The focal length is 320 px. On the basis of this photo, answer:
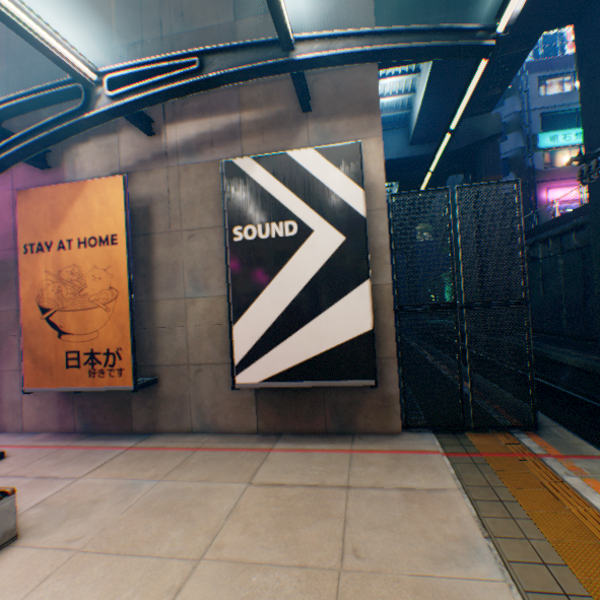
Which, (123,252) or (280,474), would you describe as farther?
(123,252)

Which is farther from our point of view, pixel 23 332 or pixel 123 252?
pixel 23 332

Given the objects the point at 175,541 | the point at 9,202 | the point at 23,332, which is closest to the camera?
the point at 175,541

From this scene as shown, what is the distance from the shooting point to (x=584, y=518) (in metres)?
3.65

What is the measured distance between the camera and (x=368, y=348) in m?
5.73

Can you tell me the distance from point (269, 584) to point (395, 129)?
2611 cm

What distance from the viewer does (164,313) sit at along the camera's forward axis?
7.48 metres

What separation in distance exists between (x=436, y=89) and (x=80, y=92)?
17410 mm

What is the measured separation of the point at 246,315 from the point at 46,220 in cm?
490

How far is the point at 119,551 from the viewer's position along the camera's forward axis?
3698 mm

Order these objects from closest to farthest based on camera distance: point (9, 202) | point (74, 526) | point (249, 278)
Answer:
1. point (74, 526)
2. point (249, 278)
3. point (9, 202)

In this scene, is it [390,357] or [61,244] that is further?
[61,244]

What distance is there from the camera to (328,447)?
6.02 metres

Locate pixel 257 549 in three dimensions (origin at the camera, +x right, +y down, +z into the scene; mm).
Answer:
(-463, 2731, 3553)

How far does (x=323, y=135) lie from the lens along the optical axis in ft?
22.4

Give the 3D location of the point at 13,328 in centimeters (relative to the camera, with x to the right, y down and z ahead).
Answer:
(-710, 71, 829)

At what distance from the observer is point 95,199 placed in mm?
6873

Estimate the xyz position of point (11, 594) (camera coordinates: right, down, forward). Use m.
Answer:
(-2.80, 2.86, 3.23)

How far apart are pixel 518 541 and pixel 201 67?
8.09m

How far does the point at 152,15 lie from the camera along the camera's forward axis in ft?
25.1

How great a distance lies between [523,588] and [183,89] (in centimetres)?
806

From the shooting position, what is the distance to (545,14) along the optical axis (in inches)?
441

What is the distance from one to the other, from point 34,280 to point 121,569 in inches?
245
